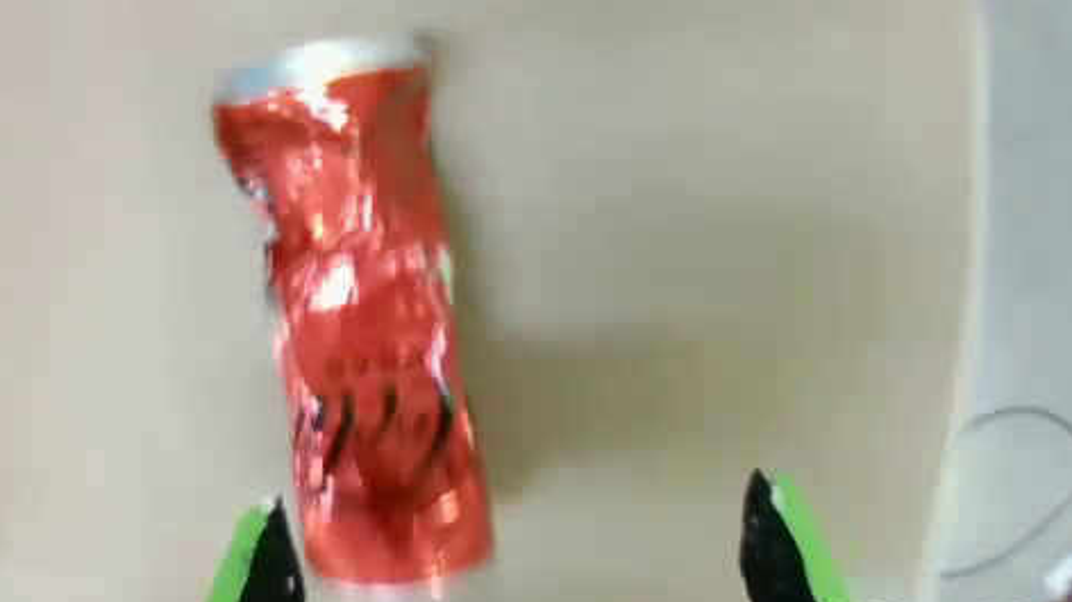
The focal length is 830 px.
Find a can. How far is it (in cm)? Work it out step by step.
Pixel: (362, 441)
Endpoints: (278, 338), (453, 314)
Apparent size = √((453 - 278)² + (338 - 314)²) = 177 px
Real size ≈ 4.1 cm
Depth = focal length × real size / apparent size = 830 × 4.1 / 177 = 19.2 cm
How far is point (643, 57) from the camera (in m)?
0.206
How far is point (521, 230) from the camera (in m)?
0.218
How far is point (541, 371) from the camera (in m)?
0.227
